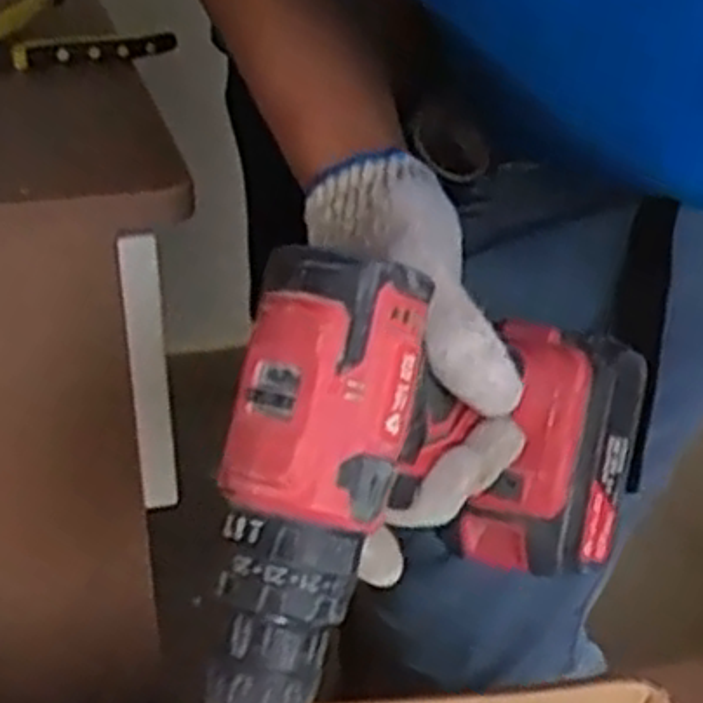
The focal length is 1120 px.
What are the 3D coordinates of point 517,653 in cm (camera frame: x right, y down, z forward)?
(11.2, 20.3, 73.5)

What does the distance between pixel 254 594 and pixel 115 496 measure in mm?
274

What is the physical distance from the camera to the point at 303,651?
35.4 cm

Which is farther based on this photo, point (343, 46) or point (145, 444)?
point (145, 444)

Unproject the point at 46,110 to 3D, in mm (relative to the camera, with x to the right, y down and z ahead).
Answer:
(-169, -132, 640)

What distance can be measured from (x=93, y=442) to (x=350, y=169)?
0.22 m

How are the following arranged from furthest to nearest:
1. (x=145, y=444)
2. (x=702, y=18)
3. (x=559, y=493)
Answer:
(x=145, y=444)
(x=559, y=493)
(x=702, y=18)

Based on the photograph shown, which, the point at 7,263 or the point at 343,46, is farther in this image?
the point at 7,263

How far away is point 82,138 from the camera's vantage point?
647 millimetres

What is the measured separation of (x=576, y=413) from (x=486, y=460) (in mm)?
74

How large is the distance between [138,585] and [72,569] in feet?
0.15

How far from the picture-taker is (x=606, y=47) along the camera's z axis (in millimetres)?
340

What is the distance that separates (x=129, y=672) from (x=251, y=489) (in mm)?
356

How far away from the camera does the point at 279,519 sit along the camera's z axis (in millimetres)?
348

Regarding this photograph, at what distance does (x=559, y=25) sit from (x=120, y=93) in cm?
39.4

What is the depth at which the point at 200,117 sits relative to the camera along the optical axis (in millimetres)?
891

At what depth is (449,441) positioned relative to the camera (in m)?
0.42

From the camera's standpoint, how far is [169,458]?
0.59 m

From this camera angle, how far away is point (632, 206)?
0.54 metres

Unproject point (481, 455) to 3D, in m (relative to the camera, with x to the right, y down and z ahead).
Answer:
(0.050, 0.040, 0.425)

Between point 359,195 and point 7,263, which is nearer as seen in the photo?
point 359,195

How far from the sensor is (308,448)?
343 mm

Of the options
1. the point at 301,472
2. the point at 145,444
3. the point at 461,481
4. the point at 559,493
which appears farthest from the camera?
the point at 145,444
